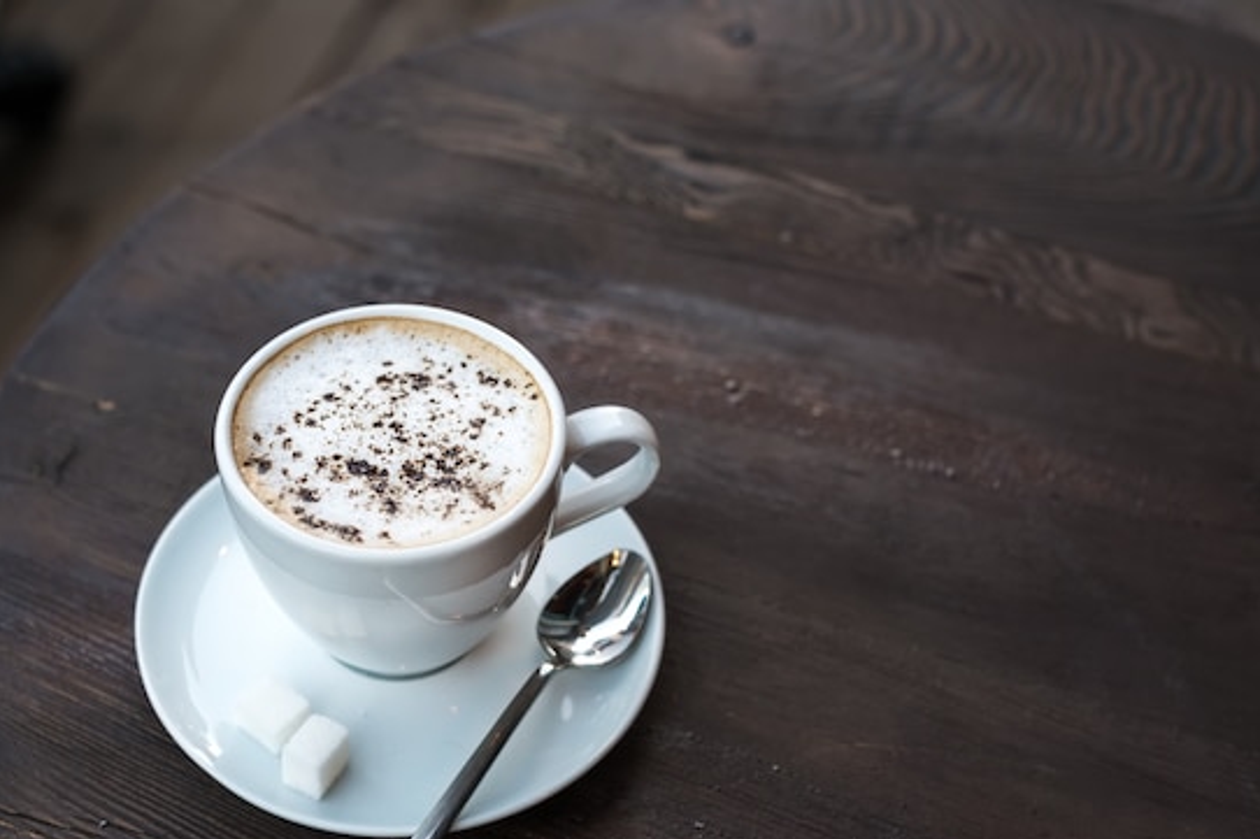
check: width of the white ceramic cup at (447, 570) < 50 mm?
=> No.
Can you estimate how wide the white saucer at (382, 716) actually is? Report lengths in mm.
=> 137 mm.
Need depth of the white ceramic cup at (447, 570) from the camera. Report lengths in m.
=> 0.571 m.
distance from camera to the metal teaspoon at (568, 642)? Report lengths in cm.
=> 62.9 cm.
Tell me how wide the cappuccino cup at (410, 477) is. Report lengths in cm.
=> 9.8 cm.
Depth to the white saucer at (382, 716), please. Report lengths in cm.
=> 61.8 cm.
